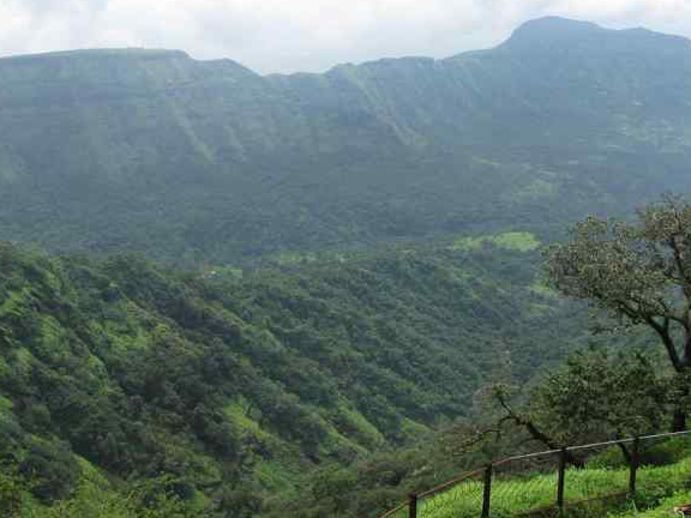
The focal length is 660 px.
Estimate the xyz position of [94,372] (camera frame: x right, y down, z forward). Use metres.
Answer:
(-27.90, 12.61, 73.70)

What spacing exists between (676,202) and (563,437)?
977 centimetres

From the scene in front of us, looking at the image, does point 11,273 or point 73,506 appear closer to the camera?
point 73,506

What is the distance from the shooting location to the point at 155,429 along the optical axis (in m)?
72.1

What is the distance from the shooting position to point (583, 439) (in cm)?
2257

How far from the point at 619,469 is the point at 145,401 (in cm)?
6704

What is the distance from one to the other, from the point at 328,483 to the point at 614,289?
1500 inches

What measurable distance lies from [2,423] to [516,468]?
4632cm

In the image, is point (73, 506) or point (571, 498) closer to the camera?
point (571, 498)

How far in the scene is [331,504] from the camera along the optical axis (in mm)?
48980

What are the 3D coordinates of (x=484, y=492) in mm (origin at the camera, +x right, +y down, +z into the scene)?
(3024, 5083, 14192)

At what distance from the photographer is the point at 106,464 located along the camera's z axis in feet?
212

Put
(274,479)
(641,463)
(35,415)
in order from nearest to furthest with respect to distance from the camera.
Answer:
(641,463) < (35,415) < (274,479)

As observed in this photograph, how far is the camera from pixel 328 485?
178 feet

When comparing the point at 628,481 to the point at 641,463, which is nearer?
the point at 628,481

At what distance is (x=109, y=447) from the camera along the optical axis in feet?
212

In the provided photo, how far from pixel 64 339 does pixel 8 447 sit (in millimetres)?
21630

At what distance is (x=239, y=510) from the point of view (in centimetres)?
6291

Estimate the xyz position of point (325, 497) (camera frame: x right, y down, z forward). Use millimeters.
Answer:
(-1550, 18948, 52182)

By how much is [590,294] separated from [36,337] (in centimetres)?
6387

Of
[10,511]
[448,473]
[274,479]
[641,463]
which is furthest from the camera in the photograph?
[274,479]

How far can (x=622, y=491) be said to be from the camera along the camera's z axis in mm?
14694

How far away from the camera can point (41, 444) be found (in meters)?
58.2
